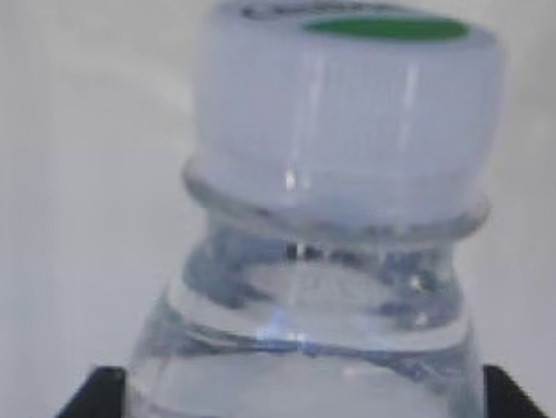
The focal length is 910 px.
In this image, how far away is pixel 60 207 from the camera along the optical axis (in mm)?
233

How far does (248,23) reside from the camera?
21.7cm

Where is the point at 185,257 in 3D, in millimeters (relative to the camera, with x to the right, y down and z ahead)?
(-24, 12, 235)

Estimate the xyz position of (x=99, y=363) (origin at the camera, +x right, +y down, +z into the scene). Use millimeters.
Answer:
(-47, 41, 243)

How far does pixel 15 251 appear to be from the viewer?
23.6 cm

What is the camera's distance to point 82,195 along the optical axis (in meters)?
0.232

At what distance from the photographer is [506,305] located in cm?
23.5

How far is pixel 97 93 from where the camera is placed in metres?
0.225

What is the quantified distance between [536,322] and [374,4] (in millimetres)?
92

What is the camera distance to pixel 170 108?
0.225 meters

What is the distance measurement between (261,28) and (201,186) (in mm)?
41

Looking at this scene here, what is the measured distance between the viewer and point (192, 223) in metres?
0.232

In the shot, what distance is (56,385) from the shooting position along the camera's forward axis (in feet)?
0.806

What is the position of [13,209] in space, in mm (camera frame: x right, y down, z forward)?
(-67, 0, 233)

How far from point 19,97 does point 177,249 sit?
54 millimetres

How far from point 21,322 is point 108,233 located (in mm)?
34
